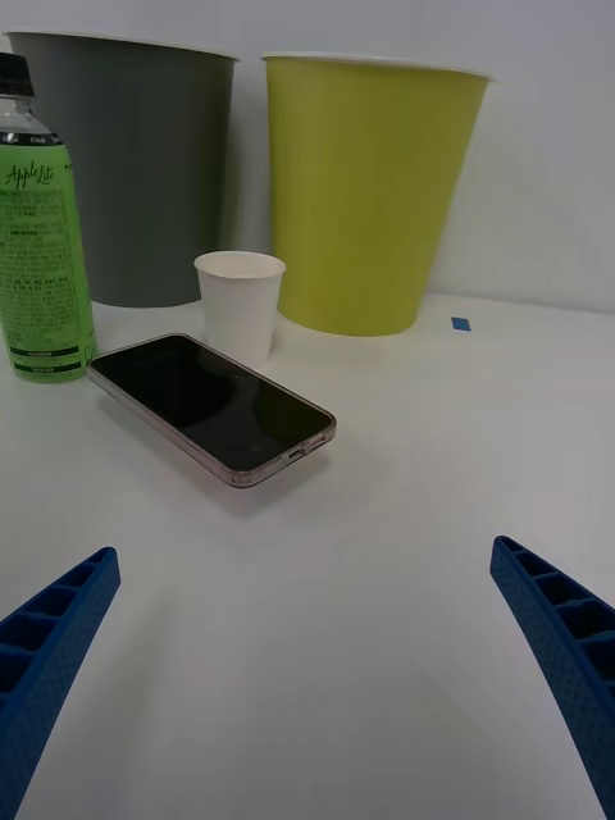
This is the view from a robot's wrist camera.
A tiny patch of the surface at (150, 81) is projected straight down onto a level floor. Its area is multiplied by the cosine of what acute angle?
79°.

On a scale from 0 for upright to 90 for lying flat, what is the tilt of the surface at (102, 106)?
10°.

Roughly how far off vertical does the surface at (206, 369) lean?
89°.

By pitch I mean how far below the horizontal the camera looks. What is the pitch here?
31°.

